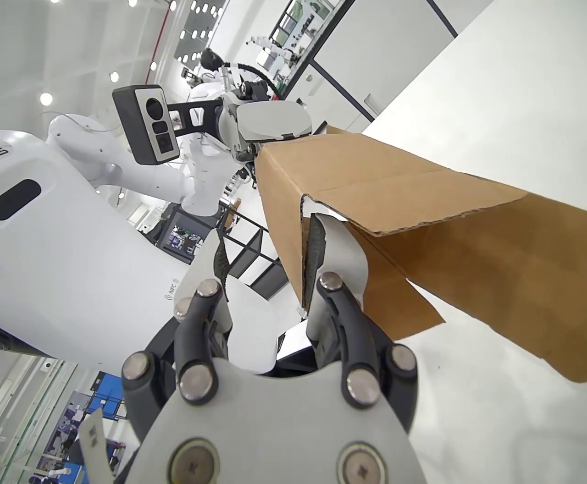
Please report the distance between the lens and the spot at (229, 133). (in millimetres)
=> 236 millimetres
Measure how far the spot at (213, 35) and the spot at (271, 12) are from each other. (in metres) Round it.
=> 1.43 metres
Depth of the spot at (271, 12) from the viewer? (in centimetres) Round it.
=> 457 centimetres
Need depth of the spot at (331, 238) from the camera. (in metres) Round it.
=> 0.10 metres
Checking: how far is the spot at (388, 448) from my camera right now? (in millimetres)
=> 45 millimetres
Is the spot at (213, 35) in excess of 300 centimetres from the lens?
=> yep
